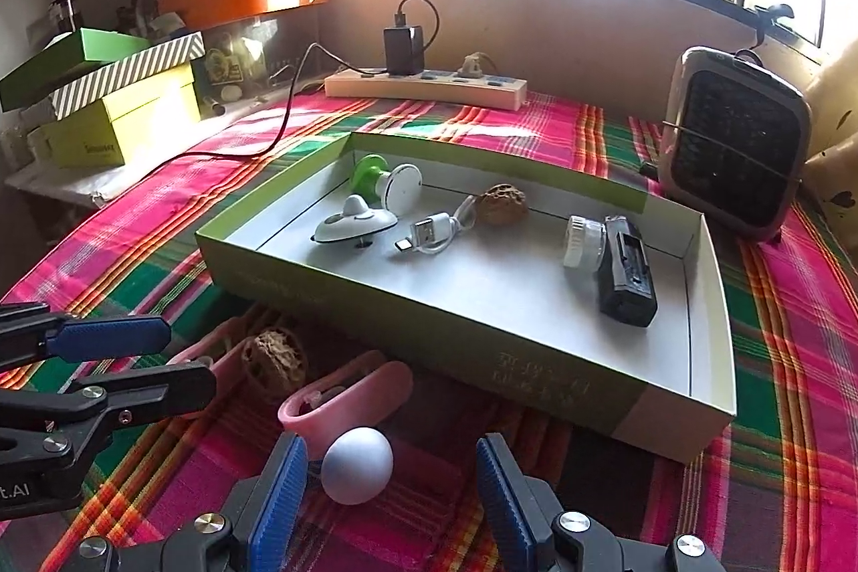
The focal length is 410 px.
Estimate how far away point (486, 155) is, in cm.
23.1
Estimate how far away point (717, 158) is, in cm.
20.0
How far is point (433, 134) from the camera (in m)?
0.338
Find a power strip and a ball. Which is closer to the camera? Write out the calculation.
Power strip: at (491, 91), depth ~ 38.9 cm
Ball: at (358, 463), depth ~ 11.8 cm
Comparison: 11.8 < 38.9
Answer: ball
